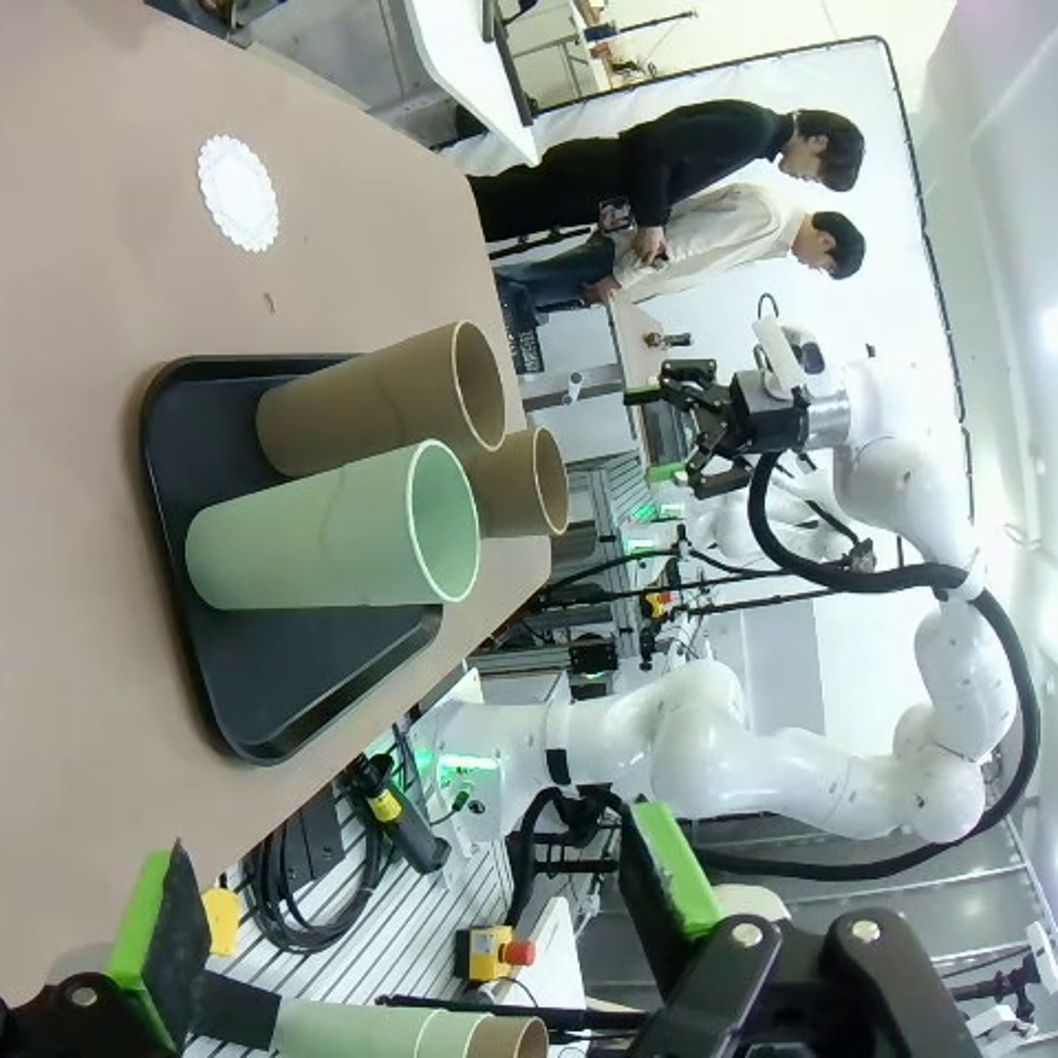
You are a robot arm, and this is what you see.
Prompt: what depth is the coaster near column 241, row 192 at
In millimeters, please. A rough figure will do.
Response: roughly 547 millimeters

Prompt: Any idea how wide the cups near column 329, row 532 is in millimeters? A rough figure will do.
Response: roughly 73 millimeters

Prompt: How far is the cups near column 329, row 532 located from the coaster near column 241, row 192 in millimeters? A rough figure will do.
Response: roughly 304 millimeters

Prompt: Can you estimate how long the cups near column 329, row 532 is in millimeters? A rough figure will do.
Response: roughly 171 millimeters

